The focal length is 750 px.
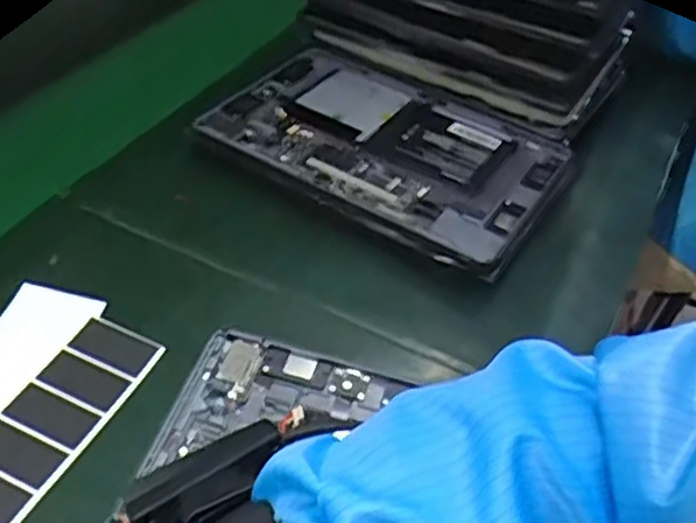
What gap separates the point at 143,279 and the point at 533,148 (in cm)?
31.3

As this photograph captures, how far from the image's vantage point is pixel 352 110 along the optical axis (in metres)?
0.581

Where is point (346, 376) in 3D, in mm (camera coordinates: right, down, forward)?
(-1, 64, 417)

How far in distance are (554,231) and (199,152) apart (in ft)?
0.891

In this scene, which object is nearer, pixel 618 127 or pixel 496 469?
pixel 496 469

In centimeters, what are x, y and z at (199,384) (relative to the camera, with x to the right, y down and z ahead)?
(-8.0, 6.7, 40.4)

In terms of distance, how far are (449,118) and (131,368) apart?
1.051 feet

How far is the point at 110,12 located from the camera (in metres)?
1.254

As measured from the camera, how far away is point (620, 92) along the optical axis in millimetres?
628

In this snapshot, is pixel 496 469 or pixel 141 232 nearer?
pixel 496 469

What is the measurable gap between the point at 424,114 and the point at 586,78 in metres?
0.125

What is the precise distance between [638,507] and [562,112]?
37.7cm

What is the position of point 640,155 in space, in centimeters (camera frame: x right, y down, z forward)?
(27.2, -9.8, 69.4)

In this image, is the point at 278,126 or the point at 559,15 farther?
the point at 278,126

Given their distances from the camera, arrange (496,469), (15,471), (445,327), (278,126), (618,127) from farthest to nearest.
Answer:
1. (618,127)
2. (278,126)
3. (445,327)
4. (15,471)
5. (496,469)

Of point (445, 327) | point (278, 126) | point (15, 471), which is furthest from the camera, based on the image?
point (278, 126)

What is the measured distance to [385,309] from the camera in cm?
49.6

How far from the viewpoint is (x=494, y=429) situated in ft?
0.910

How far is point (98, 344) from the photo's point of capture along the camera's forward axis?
1.467 ft

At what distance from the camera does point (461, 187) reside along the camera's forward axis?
547 mm

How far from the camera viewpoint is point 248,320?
474 mm

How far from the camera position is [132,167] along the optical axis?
56.1 cm

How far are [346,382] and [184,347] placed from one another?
10.5 cm
